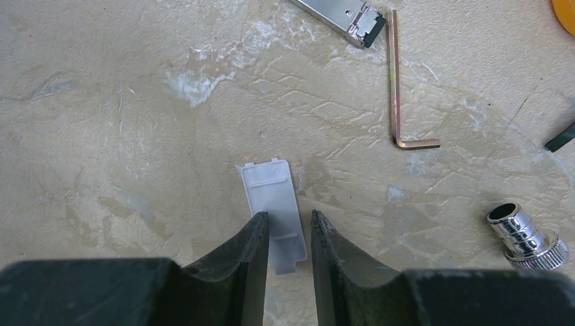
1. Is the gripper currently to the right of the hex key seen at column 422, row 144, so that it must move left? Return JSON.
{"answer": false}
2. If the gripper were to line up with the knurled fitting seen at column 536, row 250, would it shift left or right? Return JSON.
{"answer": "right"}
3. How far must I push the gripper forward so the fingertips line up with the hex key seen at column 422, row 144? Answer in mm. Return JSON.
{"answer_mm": 18}
